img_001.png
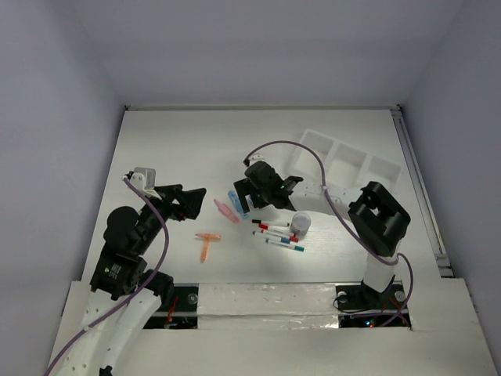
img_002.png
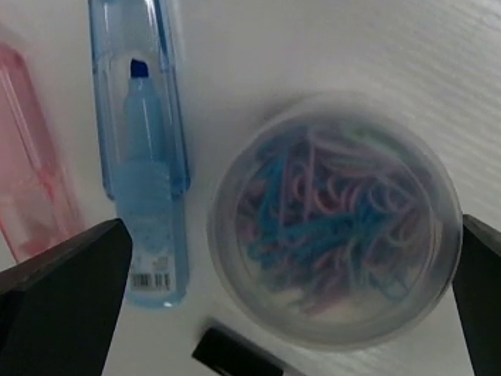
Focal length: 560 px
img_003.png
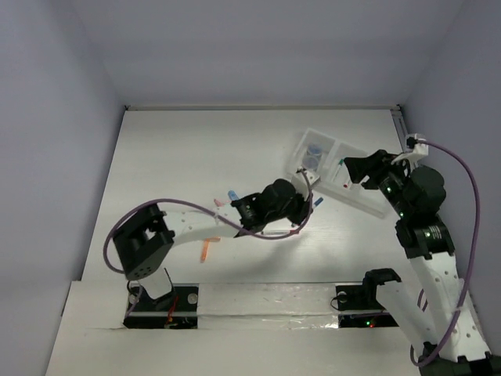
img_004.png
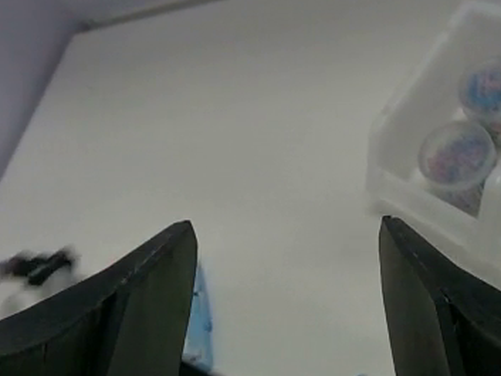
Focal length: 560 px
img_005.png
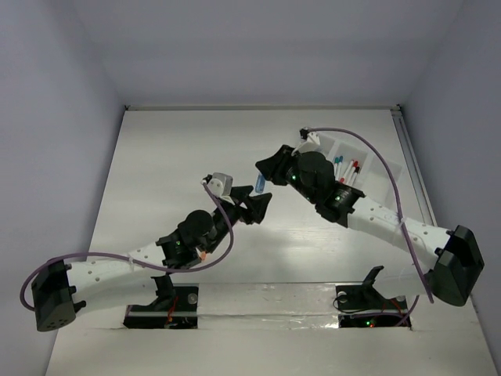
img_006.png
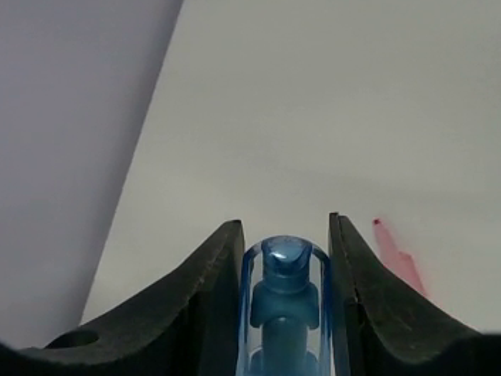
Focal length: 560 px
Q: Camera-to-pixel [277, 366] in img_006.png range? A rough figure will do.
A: approximately 14cm
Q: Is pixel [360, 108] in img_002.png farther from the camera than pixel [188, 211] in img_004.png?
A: nope
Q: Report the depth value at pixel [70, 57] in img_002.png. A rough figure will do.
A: approximately 18cm
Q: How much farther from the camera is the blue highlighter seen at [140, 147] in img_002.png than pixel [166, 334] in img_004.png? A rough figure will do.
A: 6cm
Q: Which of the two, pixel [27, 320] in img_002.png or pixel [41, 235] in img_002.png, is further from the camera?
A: pixel [41, 235] in img_002.png
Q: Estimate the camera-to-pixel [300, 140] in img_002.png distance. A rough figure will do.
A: approximately 14cm
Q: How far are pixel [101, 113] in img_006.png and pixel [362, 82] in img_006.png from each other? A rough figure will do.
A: approximately 38cm
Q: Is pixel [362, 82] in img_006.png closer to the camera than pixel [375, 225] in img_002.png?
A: nope
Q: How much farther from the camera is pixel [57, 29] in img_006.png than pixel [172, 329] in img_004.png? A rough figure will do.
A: 55cm
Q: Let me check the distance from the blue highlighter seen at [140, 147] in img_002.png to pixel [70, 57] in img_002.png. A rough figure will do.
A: approximately 4cm
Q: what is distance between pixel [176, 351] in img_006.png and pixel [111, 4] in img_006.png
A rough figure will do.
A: approximately 70cm
